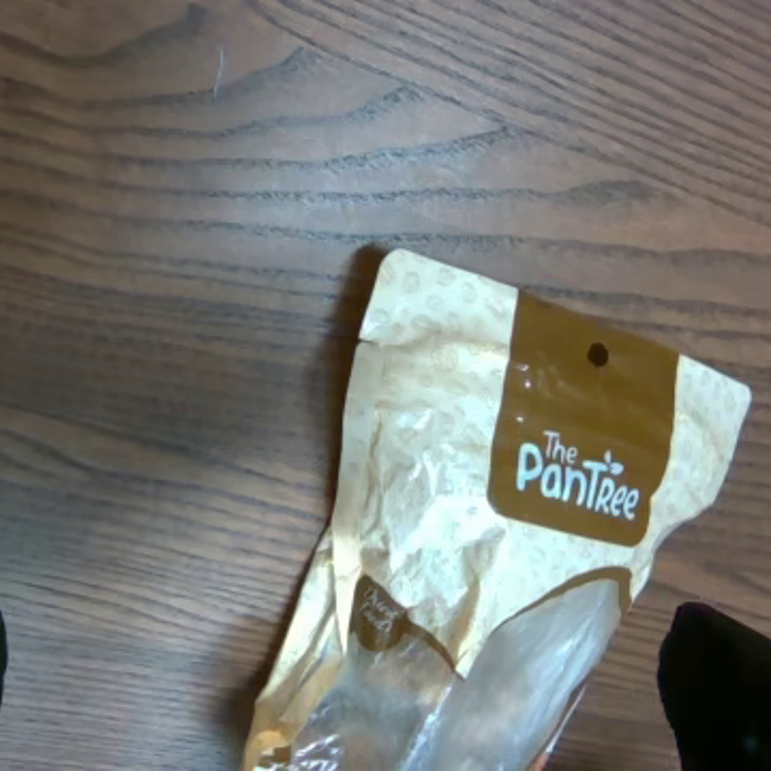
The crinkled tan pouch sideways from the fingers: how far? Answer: 6.3 centimeters to the right
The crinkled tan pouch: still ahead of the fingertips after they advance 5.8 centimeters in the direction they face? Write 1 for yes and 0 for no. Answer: 1
